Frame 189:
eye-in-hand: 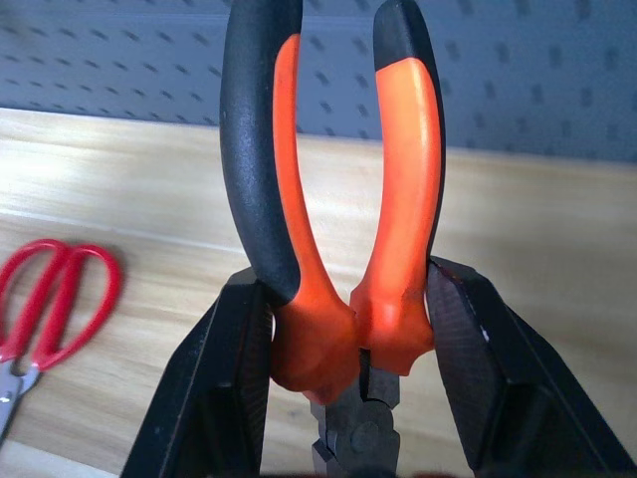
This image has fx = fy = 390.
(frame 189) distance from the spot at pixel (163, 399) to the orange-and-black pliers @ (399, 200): 62 millimeters.
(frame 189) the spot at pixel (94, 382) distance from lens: 231 millimeters.
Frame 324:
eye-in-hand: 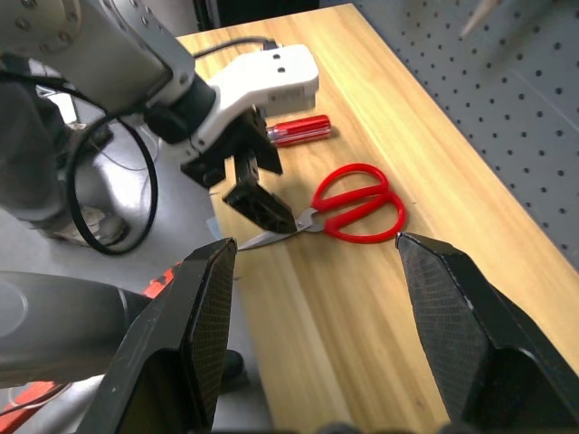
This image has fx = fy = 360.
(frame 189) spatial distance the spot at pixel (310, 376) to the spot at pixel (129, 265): 220 millimeters.
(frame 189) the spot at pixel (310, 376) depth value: 83 millimeters.
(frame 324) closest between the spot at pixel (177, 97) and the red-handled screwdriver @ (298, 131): The spot at pixel (177, 97).
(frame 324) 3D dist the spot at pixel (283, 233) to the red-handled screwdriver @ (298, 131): 129 millimeters.
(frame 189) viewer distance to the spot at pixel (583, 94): 214 millimeters.
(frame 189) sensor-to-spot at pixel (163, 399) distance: 62 millimeters.
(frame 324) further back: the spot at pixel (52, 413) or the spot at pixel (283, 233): The spot at pixel (52, 413).
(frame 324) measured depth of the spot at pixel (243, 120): 247 millimeters.
